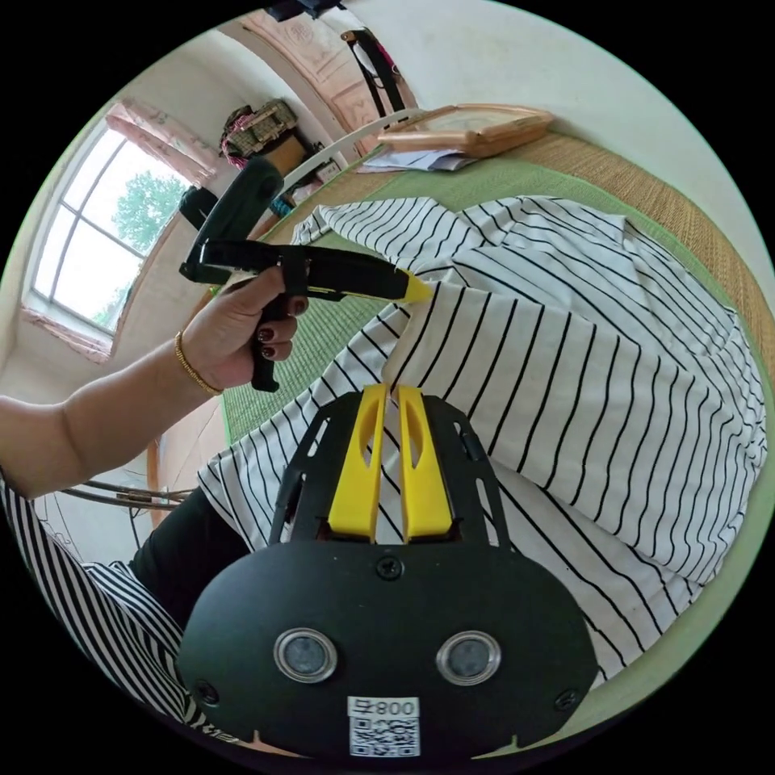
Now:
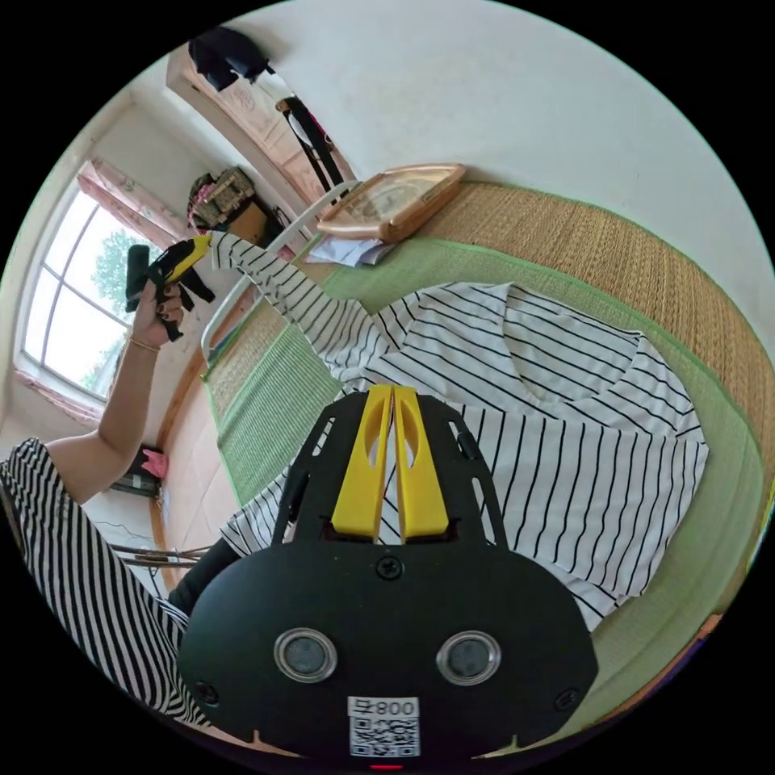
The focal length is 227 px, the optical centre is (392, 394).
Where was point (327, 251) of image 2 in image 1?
[387, 160]
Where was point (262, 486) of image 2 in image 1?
[263, 416]
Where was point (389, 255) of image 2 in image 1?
[470, 166]
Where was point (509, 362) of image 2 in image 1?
[640, 291]
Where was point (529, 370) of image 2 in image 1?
[657, 307]
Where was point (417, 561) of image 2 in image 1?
on the gripper
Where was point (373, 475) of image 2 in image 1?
moved
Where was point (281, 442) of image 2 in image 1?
[300, 356]
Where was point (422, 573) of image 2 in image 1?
on the gripper
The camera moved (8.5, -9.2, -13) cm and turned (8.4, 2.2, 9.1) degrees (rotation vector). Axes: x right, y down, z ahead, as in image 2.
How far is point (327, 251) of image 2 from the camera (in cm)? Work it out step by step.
Match in image 1: (387, 160)
Lens distortion: too large to triangulate
Depth by eye ≈ 62.8 cm
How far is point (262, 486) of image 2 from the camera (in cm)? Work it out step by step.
Match in image 1: (263, 416)
Lens distortion: too large to triangulate
Depth by eye ≈ 43.5 cm
